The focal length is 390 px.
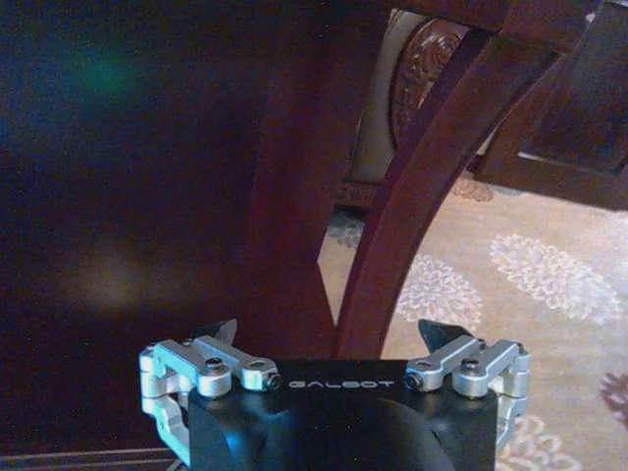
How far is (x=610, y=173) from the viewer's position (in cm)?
177.3

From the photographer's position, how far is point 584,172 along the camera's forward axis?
1.771 meters

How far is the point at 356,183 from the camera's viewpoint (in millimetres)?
1138

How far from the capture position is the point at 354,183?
1136 millimetres
